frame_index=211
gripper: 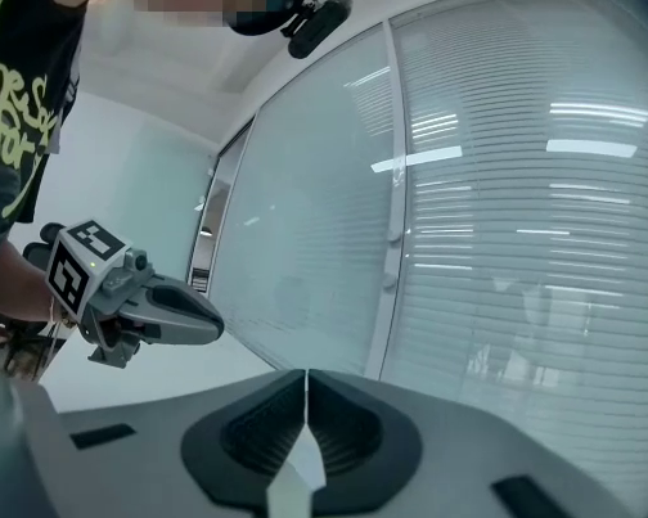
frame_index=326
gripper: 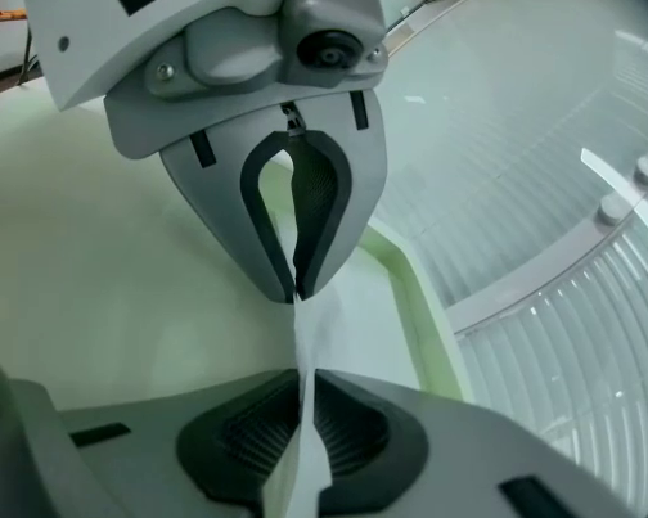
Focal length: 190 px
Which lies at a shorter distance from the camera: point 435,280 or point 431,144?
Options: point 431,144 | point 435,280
point 435,280
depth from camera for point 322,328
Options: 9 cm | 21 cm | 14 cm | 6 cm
14 cm
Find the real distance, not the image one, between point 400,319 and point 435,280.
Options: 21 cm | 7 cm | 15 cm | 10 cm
10 cm
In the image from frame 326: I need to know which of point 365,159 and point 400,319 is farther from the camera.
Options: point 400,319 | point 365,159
point 400,319
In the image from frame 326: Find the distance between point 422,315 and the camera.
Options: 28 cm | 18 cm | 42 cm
18 cm
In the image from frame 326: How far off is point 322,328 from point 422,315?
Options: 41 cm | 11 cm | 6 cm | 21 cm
11 cm
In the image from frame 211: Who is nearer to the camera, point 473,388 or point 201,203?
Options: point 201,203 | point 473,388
point 473,388
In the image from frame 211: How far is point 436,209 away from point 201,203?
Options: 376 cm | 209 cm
209 cm
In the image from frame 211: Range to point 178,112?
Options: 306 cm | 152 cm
152 cm
